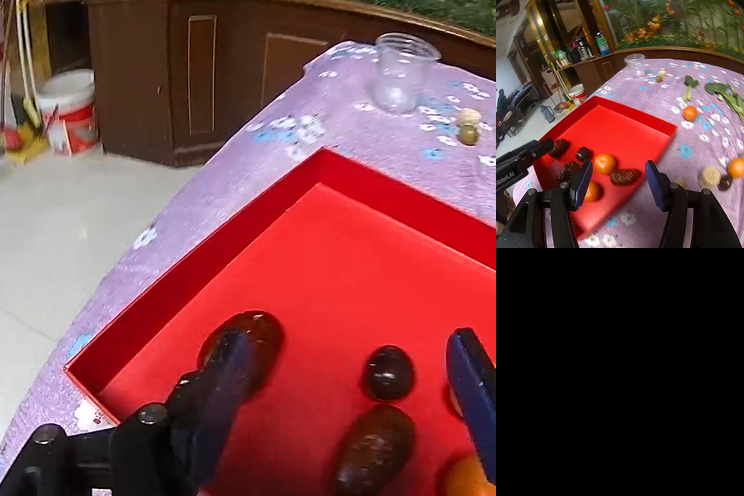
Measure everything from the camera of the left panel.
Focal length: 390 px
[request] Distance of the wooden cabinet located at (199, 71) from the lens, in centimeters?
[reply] 138.8
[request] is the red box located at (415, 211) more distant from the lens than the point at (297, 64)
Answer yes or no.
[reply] No
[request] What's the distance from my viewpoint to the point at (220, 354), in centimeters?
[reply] 10.6
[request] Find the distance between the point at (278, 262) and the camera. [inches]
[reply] 9.7
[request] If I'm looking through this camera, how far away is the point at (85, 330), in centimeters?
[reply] 22.0
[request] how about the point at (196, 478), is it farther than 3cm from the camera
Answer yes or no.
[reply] Yes
